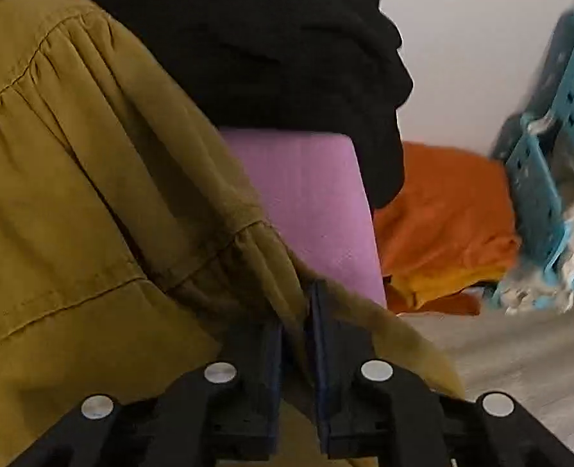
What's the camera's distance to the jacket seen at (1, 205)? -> 0.101 m
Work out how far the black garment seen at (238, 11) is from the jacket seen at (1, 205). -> 0.141 m
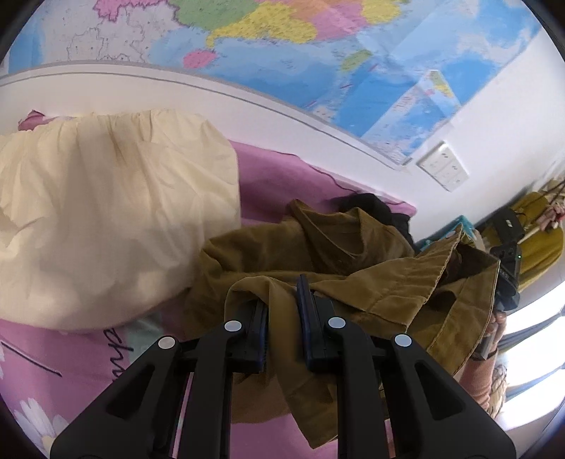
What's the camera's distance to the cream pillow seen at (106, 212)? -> 0.120 m
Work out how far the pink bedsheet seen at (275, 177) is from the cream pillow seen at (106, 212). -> 0.246 m
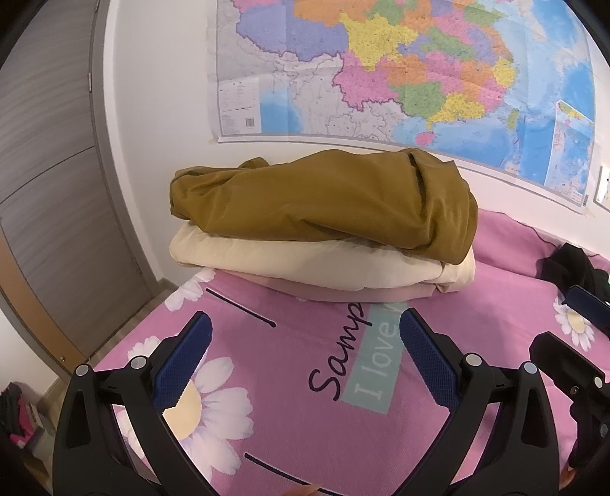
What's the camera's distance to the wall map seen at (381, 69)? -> 0.310 m
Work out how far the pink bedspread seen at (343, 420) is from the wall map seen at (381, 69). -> 0.504 m
